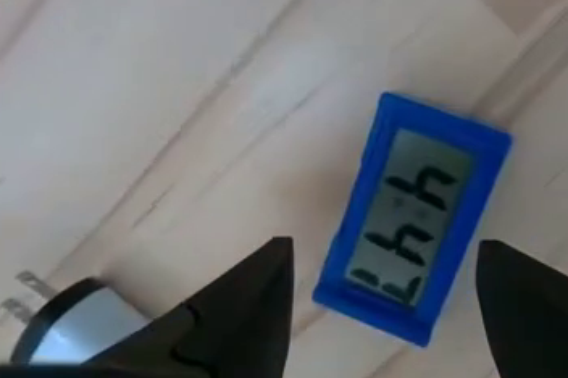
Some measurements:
Query: What is the length of the blue clock at its widest or tallest, whichever is longer (mm)?
Result: 61
Query: How much jaw opening does the blue clock require (mm)?
Result: 33
Query: what is distance of the blue clock to the camera
Give it in mm.
Result: 139
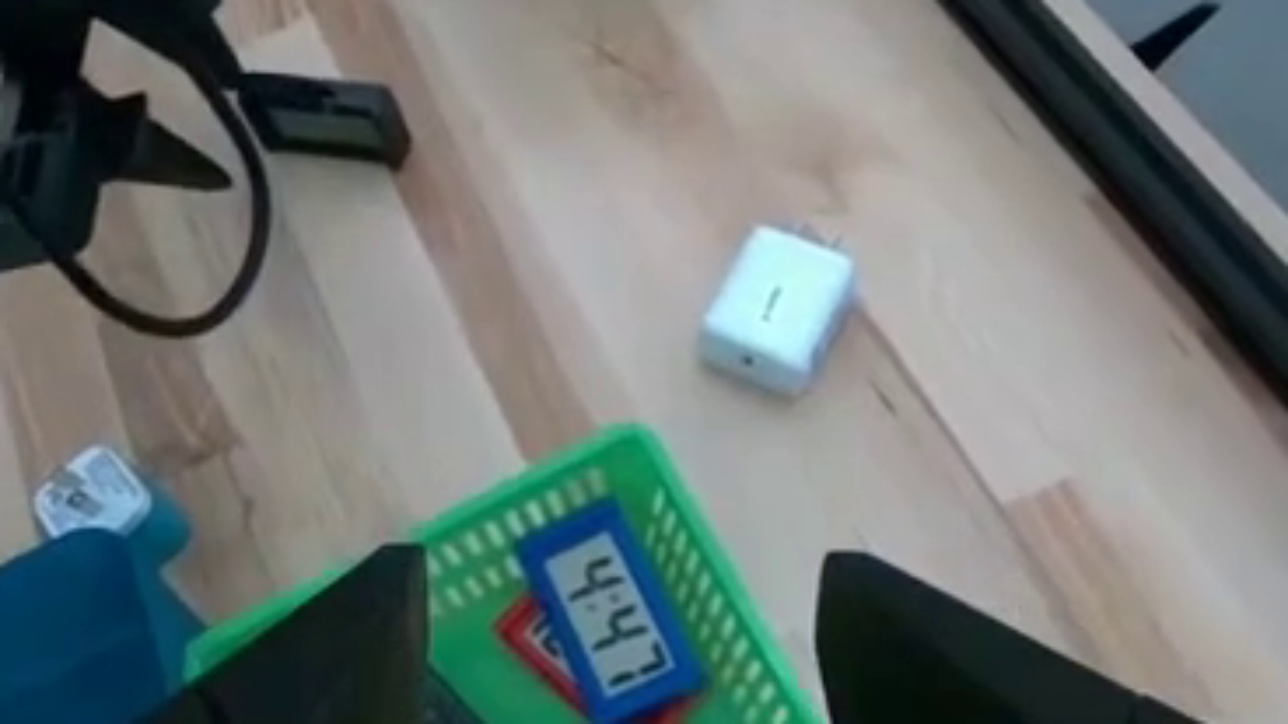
Query: How much jaw opening does the white block require (mm)?
Result: 41
Query: what is distance of the white block to the camera
Give it in mm.
Result: 377
